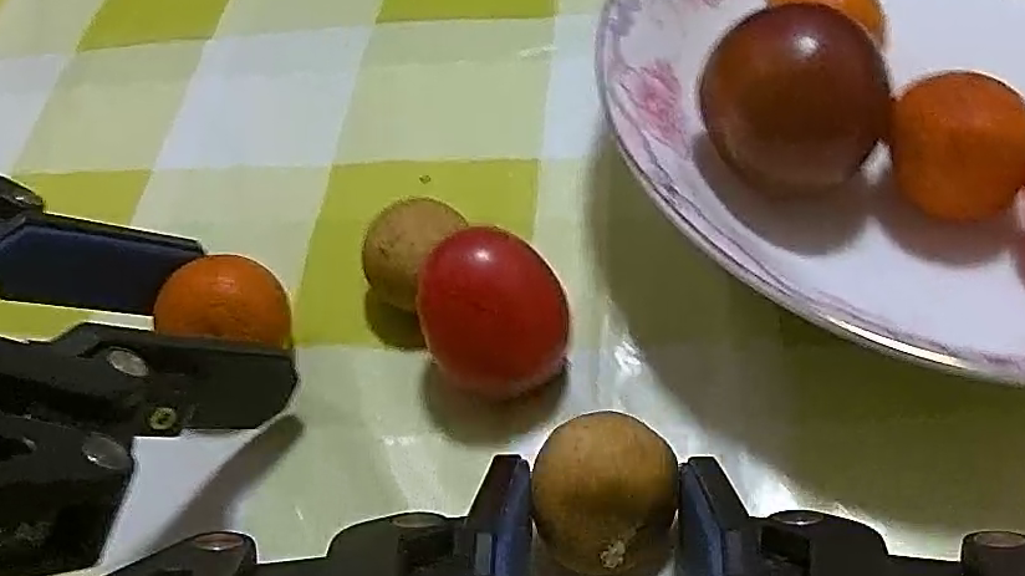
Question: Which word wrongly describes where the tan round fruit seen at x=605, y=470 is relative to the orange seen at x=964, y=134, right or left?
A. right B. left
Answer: A

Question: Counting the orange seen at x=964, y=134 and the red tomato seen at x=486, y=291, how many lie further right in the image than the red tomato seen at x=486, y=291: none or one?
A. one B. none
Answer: A

